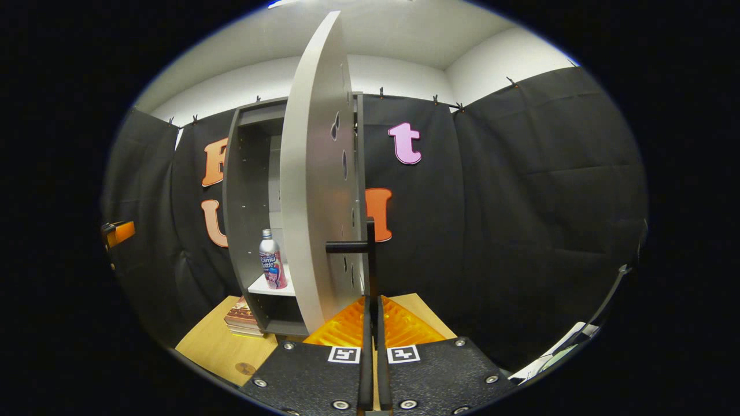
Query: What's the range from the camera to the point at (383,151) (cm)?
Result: 86.4 centimeters
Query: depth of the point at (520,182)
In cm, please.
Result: 60.3 centimeters
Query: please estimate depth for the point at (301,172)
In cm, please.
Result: 8.8 centimeters
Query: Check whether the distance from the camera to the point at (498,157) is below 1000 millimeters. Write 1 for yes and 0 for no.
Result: 1
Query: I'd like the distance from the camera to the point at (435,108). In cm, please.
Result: 90.9 centimeters
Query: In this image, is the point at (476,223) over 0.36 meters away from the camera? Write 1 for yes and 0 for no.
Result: 1
